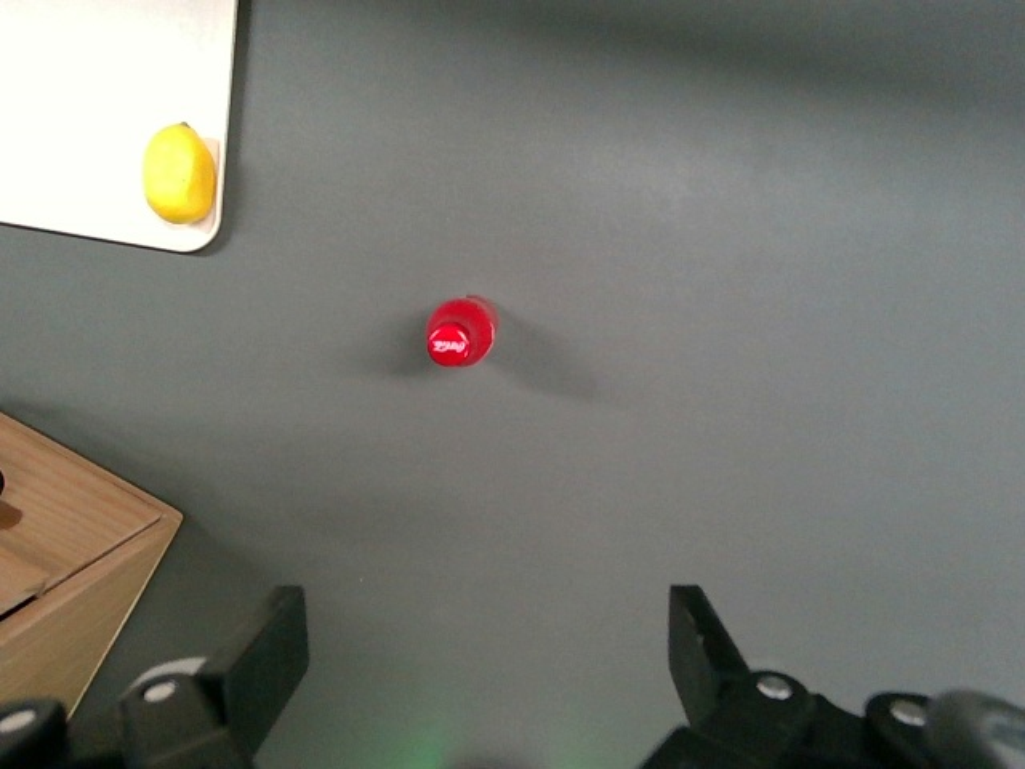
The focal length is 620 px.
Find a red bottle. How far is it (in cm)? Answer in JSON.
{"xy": [460, 335], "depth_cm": 39.7}
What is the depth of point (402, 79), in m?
0.542
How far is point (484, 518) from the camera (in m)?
0.620
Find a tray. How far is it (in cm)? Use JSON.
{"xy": [96, 96], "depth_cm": 53.7}
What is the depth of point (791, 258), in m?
0.579
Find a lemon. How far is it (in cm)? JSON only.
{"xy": [180, 173], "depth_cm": 50.8}
